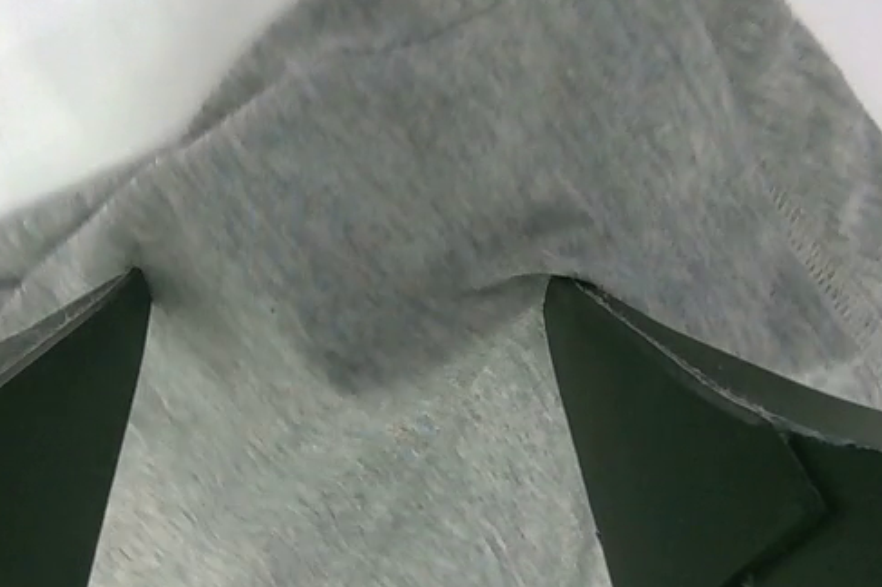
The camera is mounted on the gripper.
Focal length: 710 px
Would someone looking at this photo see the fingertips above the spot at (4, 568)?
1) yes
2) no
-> 1
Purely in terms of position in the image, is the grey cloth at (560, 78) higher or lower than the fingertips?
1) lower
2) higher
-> 2
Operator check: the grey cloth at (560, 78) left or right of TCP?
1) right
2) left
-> 1
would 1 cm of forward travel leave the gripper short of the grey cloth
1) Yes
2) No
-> 1
